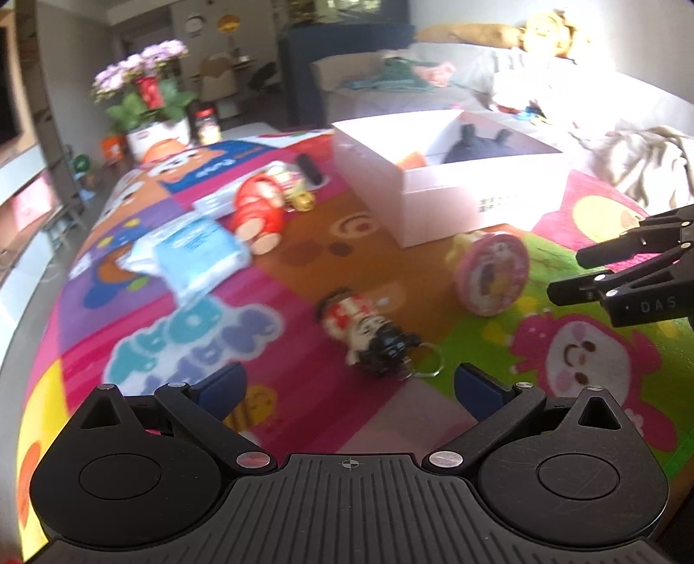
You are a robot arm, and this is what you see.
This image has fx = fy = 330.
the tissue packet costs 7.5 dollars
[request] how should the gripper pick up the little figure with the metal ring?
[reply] gently, around its body
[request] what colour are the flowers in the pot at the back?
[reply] the flowers are mostly light purple.
[request] Check if the flat blue-and-white crinkled plastic packet at (191, 255) is closer to camera than the small keychain figurine at (370, 329).
[reply] no
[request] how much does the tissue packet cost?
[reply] it costs 7.5 dollars.
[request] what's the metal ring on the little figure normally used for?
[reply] holding keys
